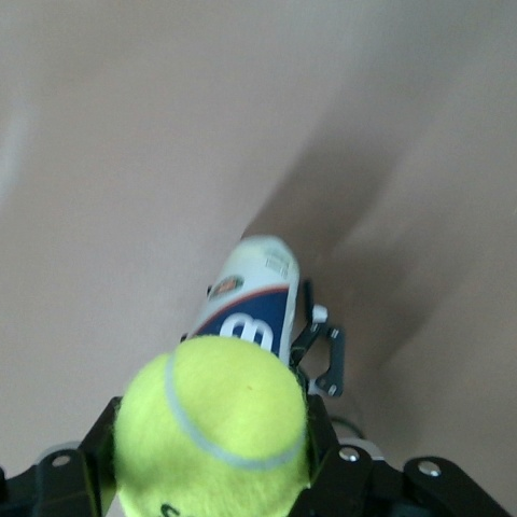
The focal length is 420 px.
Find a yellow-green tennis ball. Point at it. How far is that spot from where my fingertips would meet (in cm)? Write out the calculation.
Where the fingertips would meet: at (216, 411), depth ≈ 16.4 cm
Yellow-green tennis ball: at (211, 420), depth ≈ 11.8 cm
Forward = object depth - fingertip depth = 11.8 - 16.4 = -4.6 cm
Right of the fingertips ≈ 0.2 cm
Down from the fingertips ≈ -1.4 cm
Distance = √(forward² + right² + down²) = √((-4.6)² + 0.2² + (-1.4)²) = 4.8 cm
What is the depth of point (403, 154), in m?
0.36
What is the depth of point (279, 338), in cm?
29.4
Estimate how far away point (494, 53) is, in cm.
31.7
